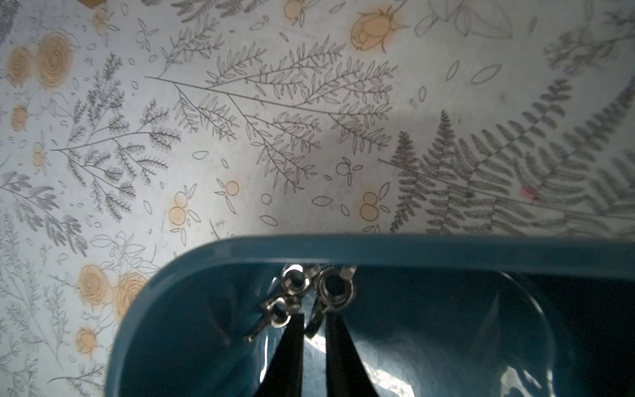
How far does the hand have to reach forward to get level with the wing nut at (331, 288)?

1.6 centimeters ahead.

